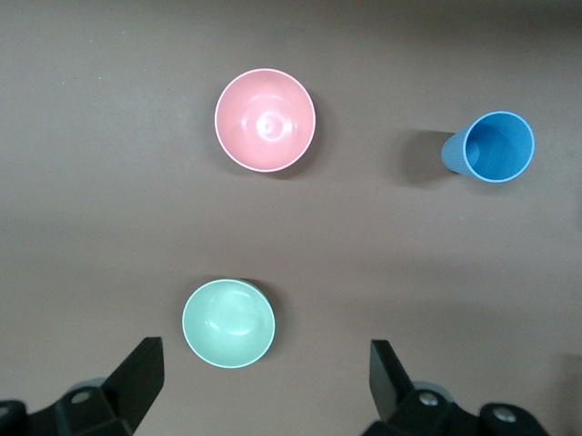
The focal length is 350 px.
1. Right or left? Which way must the blue cup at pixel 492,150 be moved for it to appear horizontally centred in the photo?
1) left
2) right
1
2. relative to the pink bowl at pixel 265,111, is the blue cup left or right in the picture?
1) left
2) right
2
3. In the image, does the pink bowl at pixel 265,111 appear up or down from the green bowl at pixel 227,317?
1) up
2) down
1
4. left or right: which way does the green bowl at pixel 227,317 go to reach the blue cup?
1) right
2) left
1
5. can you tell me if the green bowl at pixel 227,317 is down or up from the blue cup in the picture?
1) down
2) up
1
6. With the gripper camera view in mind, would the pink bowl at pixel 265,111 be wider than 30 cm?
1) Yes
2) No
2
